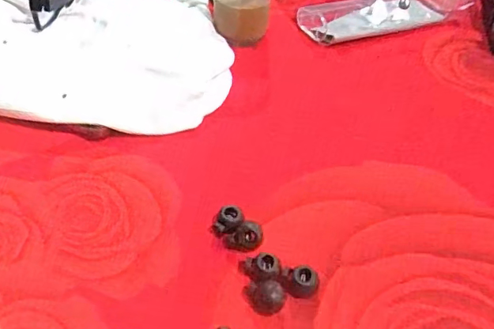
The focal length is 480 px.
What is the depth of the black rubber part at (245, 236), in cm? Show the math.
Opposite edges: (223, 238), (263, 238)
Actual size ≈ 2.3 cm
Apparent size = 263 − 223 = 40 px
Distance = focal length × actual size / apparent size = 480 × 2.3 / 40 = 27.6 cm
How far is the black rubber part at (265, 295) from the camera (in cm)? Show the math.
Opposite edges: (245, 296), (286, 296)
Actual size ≈ 2.1 cm
Apparent size = 286 − 245 = 41 px
Distance = focal length × actual size / apparent size = 480 × 2.1 / 41 = 24.6 cm
